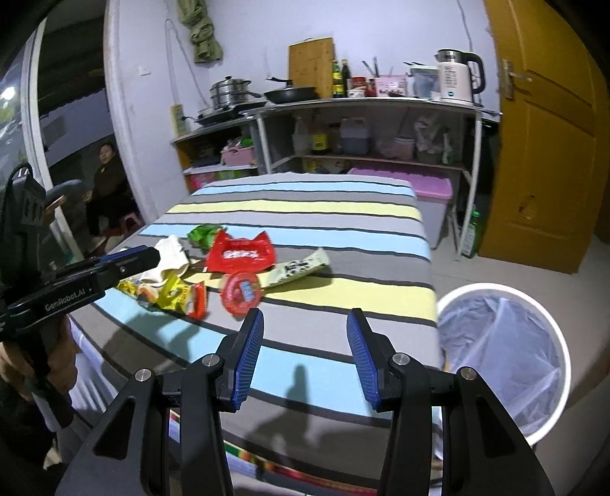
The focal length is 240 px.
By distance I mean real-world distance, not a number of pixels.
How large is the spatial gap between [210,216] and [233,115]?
0.93 m

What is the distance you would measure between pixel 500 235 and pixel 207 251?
123.3 centimetres

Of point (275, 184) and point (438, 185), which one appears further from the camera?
point (438, 185)

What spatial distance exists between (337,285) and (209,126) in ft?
4.45

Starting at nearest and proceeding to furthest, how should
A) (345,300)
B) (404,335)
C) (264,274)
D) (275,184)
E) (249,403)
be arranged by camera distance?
(249,403) → (404,335) → (345,300) → (264,274) → (275,184)

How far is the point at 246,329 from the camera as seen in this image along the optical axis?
0.10 m

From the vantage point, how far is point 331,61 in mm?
990

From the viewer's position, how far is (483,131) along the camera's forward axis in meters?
0.85

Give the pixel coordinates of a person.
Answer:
(104,179)

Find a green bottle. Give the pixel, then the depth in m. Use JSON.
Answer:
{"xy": [471, 232], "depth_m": 0.908}

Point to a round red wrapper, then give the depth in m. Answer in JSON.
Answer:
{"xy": [241, 292], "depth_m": 0.230}

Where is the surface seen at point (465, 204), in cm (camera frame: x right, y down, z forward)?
(88.7, -28.4, 104.0)

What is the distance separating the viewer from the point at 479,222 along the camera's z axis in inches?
34.63

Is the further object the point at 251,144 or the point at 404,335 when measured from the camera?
the point at 251,144

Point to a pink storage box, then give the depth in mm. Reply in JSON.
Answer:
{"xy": [419, 187], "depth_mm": 937}

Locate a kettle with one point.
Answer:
(455, 76)

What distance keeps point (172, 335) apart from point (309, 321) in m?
0.15

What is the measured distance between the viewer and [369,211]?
385 mm

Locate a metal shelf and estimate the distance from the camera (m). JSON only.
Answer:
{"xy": [381, 102], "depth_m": 0.772}

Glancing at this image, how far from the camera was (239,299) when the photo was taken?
0.23m

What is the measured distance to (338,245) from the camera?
31.9 cm

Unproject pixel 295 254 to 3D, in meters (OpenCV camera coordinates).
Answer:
(-0.010, -0.002, 0.316)

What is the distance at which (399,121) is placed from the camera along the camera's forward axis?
1.11m
